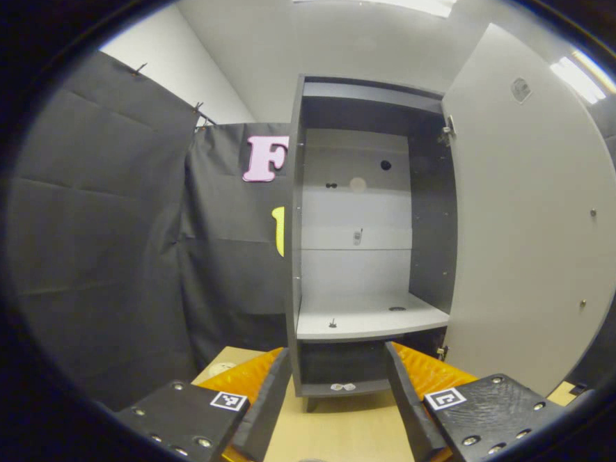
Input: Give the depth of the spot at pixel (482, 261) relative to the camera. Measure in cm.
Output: I'd say 34.3 cm.
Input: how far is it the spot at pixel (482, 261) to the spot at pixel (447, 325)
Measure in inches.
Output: About 8.2 in.
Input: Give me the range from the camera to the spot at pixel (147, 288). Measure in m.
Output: I'd estimate 0.753 m.
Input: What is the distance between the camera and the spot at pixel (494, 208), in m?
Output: It's about 0.312 m away.
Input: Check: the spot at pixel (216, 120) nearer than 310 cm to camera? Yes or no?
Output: Yes
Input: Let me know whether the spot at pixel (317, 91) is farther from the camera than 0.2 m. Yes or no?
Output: Yes
